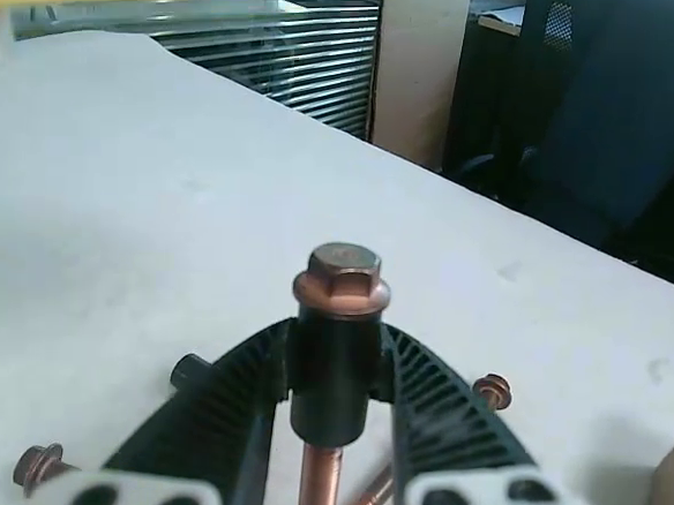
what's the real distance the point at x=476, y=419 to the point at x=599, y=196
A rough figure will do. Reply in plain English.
The straight-line distance between the point at x=476, y=419 and the point at x=599, y=196 is 0.54 meters.
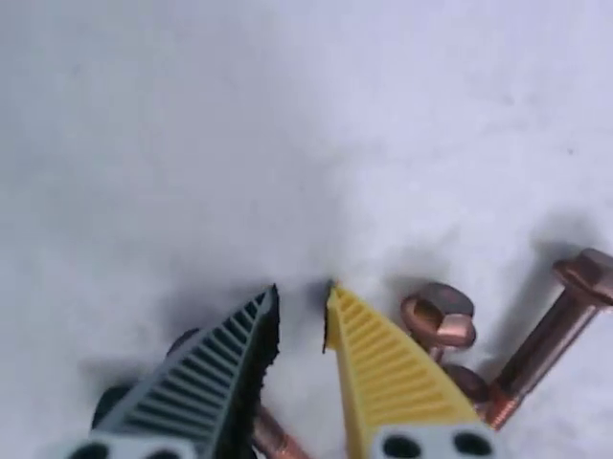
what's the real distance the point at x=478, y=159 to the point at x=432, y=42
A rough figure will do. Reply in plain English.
The straight-line distance between the point at x=478, y=159 and the point at x=432, y=42 is 0.03 meters.
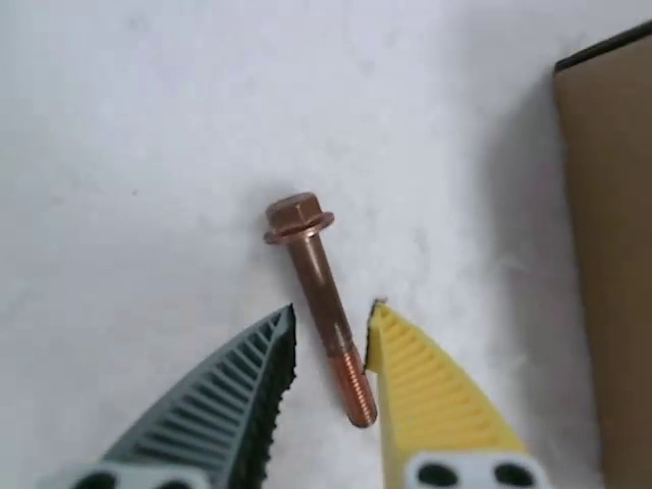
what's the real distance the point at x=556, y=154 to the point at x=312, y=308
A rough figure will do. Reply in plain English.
The straight-line distance between the point at x=556, y=154 and the point at x=312, y=308 is 0.09 meters.
